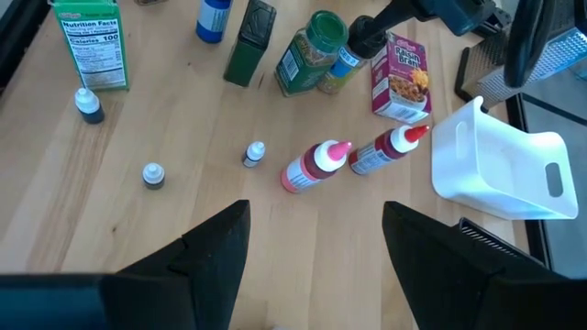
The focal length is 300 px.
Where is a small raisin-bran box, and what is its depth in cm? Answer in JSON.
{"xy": [402, 104], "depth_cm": 41.1}
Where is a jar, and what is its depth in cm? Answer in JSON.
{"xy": [308, 59], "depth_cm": 32.2}
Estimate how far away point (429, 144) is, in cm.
46.5
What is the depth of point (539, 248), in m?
0.467
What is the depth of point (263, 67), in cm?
39.2
